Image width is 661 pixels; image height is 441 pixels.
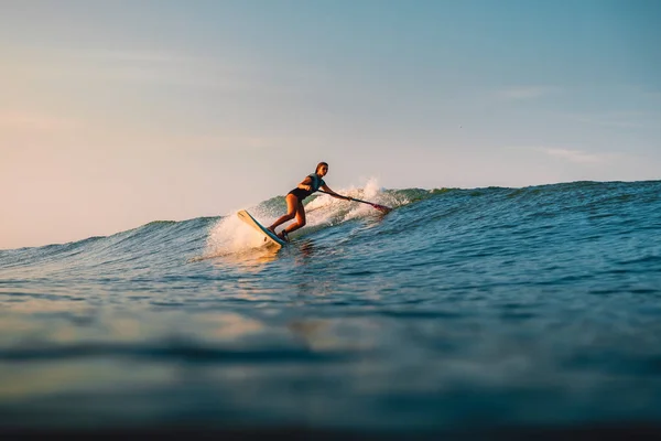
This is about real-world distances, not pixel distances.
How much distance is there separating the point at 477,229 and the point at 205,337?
828 cm

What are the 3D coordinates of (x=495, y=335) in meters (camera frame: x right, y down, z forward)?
(1.06, 0.74, 3.02)

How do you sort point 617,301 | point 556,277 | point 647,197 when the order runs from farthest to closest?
1. point 647,197
2. point 556,277
3. point 617,301

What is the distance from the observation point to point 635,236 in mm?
7645

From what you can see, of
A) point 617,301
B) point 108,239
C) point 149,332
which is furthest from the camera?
point 108,239

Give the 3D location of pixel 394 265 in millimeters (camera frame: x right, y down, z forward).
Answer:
(993, 687, 7234)

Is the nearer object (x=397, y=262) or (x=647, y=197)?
(x=397, y=262)

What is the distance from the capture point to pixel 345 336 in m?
3.05

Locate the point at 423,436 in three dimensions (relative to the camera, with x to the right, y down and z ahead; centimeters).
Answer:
(33, 76, 166)

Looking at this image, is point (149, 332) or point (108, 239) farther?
point (108, 239)

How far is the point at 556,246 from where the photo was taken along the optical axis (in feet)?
24.2

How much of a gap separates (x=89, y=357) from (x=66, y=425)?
0.95 meters

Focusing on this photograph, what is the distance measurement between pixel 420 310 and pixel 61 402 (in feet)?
8.92

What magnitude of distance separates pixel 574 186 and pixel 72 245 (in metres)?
26.5

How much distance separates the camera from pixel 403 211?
604 inches

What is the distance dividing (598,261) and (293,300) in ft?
13.0

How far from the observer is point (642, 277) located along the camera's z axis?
4.89 m

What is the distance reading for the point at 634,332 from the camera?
3.01 metres

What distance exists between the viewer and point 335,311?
3.95 meters

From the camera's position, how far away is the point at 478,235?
31.3ft

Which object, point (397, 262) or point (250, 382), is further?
point (397, 262)

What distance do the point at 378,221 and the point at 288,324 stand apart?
36.1 ft

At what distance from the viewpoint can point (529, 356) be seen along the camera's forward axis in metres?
2.56
